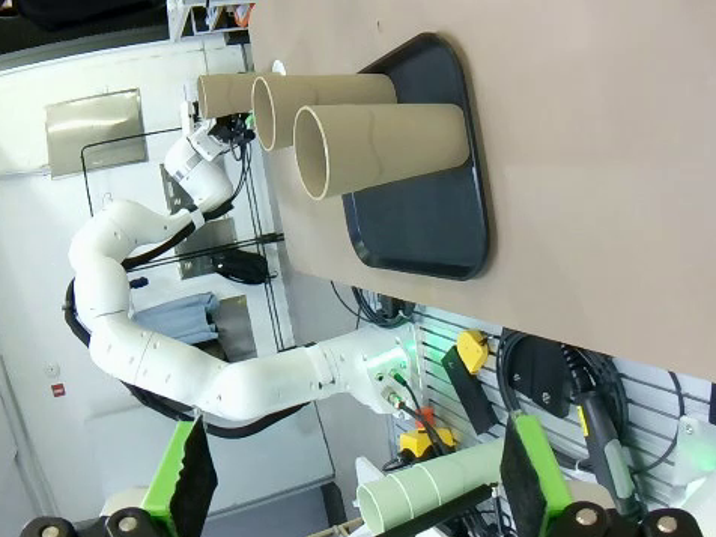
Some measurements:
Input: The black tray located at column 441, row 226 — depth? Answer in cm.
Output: The depth is 60.9 centimeters.
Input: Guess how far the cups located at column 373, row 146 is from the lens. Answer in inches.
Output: That's 18.4 inches.
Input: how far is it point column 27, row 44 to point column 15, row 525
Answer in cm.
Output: It comes to 379.4 centimeters.
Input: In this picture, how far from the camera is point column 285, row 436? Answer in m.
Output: Roughly 4.607 meters from the viewpoint.
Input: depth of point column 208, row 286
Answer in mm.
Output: 4347 millimeters.
